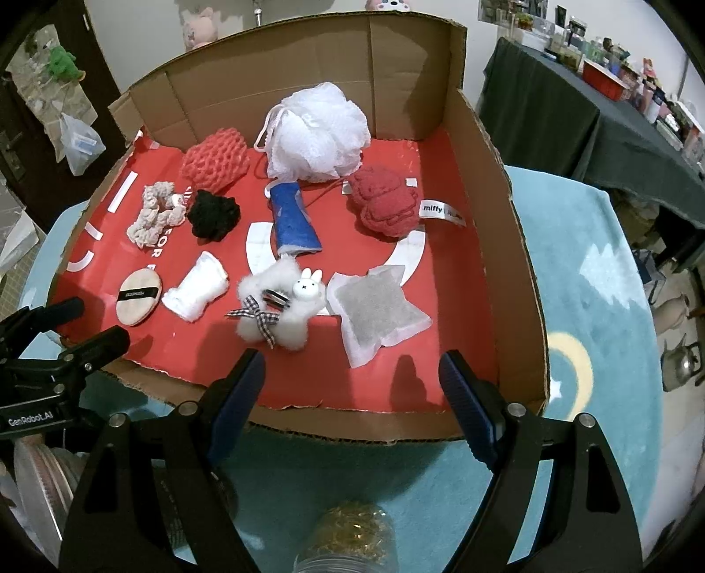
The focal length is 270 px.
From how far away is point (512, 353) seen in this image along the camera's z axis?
0.101m

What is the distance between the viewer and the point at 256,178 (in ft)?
0.788

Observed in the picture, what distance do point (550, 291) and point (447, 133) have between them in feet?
0.528

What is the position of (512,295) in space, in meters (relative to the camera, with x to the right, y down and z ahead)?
(0.072, 0.006, 0.106)

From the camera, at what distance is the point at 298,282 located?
160 millimetres

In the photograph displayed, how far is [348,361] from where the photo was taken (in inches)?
5.98

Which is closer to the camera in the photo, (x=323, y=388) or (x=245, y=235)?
(x=323, y=388)

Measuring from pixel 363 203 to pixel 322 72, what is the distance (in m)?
0.138

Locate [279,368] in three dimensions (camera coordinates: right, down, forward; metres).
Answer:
(-0.042, 0.052, 0.152)

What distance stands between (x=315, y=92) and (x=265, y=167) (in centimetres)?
9.6

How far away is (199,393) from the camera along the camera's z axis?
127mm

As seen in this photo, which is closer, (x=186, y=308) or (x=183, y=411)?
(x=183, y=411)

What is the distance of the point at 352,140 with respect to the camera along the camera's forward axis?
19.5 cm

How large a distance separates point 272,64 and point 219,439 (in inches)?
10.79

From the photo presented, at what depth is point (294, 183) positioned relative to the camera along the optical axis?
217 millimetres

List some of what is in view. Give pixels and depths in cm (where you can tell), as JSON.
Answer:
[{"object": "blue table", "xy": [586, 282]}, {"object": "cardboard box", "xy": [498, 247], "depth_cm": 12.3}]

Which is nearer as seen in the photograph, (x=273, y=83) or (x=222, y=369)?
(x=222, y=369)

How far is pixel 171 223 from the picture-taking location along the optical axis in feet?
0.708
